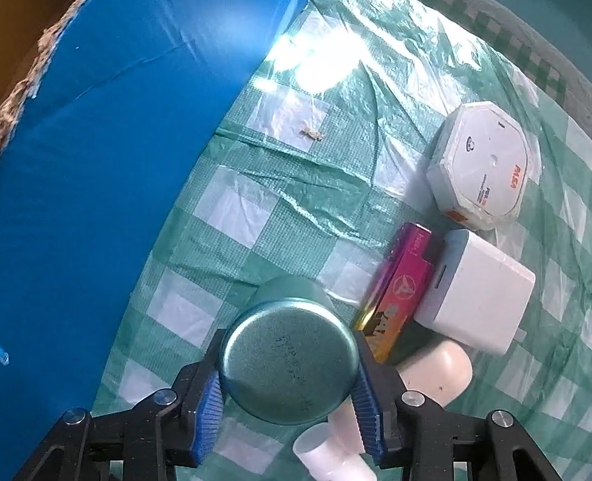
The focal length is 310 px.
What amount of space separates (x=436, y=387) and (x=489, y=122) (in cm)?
13.1

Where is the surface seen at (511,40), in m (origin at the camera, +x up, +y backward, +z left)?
(0.147, -0.149, -0.155)

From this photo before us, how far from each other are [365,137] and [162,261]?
12.2 cm

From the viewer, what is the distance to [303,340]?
87mm

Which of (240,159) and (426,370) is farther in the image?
(240,159)

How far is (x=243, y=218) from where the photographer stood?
152 millimetres

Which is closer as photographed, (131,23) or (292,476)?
(131,23)

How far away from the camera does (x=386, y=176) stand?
15.1cm

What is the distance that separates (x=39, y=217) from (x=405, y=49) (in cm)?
19.1

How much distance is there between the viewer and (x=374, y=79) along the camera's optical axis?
151 mm

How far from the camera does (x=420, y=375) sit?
0.119m

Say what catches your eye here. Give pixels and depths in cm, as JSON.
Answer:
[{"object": "pink packet", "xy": [397, 295], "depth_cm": 14.0}, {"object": "white octagonal box", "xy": [486, 171], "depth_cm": 13.0}, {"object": "white square box", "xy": [478, 306], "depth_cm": 12.3}, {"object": "teal metal tin", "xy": [289, 371], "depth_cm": 8.7}]

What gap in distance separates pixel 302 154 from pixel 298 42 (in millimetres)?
71

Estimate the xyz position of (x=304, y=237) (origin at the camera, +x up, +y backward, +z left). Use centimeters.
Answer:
(0.2, -15.2, -0.4)

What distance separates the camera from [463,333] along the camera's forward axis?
124 millimetres

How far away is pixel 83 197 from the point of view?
3.07 inches

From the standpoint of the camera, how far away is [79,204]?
0.077 meters
